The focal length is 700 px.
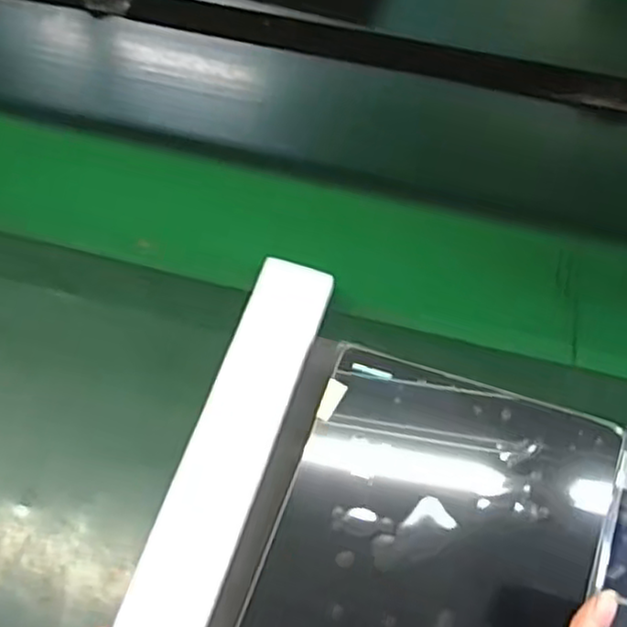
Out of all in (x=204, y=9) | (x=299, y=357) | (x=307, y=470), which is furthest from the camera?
(x=204, y=9)

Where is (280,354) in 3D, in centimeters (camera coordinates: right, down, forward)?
(-2.4, 2.8, 51.1)

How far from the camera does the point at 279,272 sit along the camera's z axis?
54.3 cm

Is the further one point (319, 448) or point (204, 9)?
point (204, 9)

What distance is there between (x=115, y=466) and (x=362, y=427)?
17.6 cm

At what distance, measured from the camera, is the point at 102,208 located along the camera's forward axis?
0.670 metres

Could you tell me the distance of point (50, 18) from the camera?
33.01 inches

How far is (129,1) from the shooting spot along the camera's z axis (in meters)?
0.753

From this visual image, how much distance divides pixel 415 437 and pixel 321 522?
0.072 metres

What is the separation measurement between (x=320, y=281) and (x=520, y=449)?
209 mm

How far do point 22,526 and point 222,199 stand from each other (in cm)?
35.9

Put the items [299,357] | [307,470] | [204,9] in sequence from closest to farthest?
1. [307,470]
2. [299,357]
3. [204,9]

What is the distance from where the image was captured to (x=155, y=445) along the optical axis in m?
0.482

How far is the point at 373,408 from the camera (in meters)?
0.425

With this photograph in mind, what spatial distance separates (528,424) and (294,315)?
195 mm

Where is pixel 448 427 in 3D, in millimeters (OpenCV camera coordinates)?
(78, 64, 412)

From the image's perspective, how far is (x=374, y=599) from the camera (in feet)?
1.257

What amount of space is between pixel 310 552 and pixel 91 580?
0.144 meters

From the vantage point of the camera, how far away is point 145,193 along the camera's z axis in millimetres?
680

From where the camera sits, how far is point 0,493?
0.474 m

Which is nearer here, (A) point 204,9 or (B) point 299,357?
(B) point 299,357

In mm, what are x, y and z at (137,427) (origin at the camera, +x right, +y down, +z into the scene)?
(-122, 76, 494)
